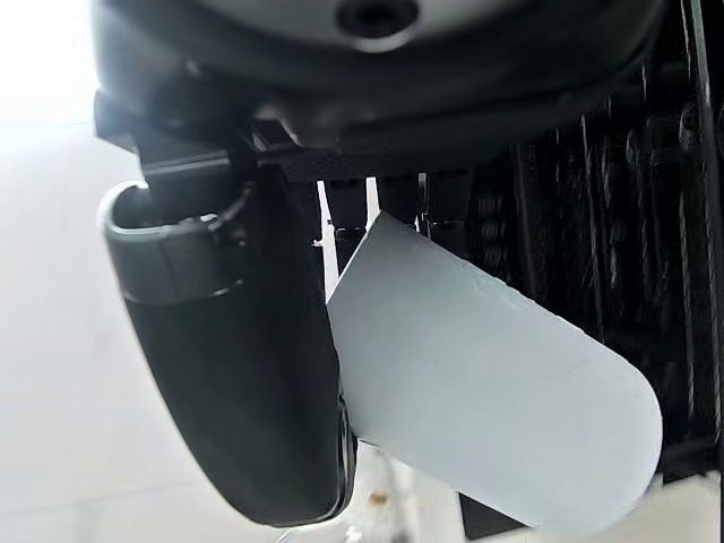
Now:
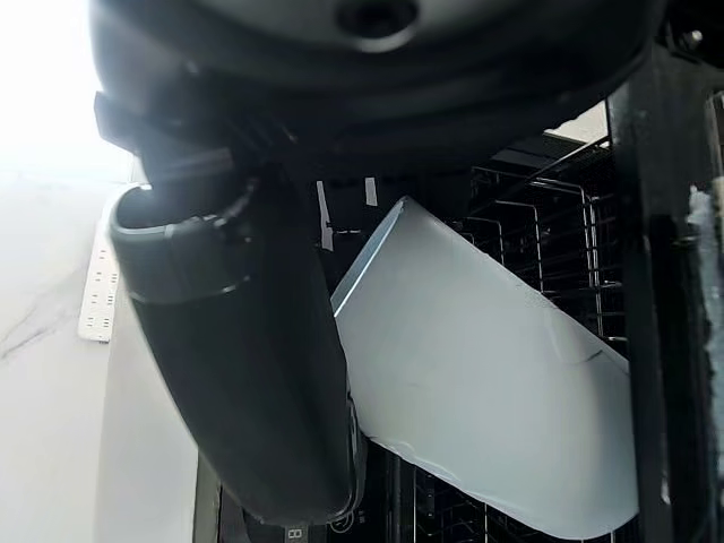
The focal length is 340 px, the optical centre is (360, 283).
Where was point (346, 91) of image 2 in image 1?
on the gripper
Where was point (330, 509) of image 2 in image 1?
on the gripper
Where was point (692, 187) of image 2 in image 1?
out of view
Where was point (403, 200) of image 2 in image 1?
moved
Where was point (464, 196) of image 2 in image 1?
on the gripper
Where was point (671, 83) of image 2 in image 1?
out of view
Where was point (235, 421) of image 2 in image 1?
on the gripper
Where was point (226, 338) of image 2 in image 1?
on the gripper
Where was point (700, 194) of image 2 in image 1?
out of view
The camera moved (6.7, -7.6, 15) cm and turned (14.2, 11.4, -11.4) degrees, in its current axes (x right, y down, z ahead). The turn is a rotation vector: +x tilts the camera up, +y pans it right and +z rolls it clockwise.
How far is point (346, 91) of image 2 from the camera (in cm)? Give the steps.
Match in image 1: it moves with the camera, so can't triangulate
Depth ≈ 4.8 cm
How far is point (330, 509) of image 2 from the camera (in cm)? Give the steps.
Match in image 1: it moves with the camera, so can't triangulate
Depth ≈ 7.8 cm
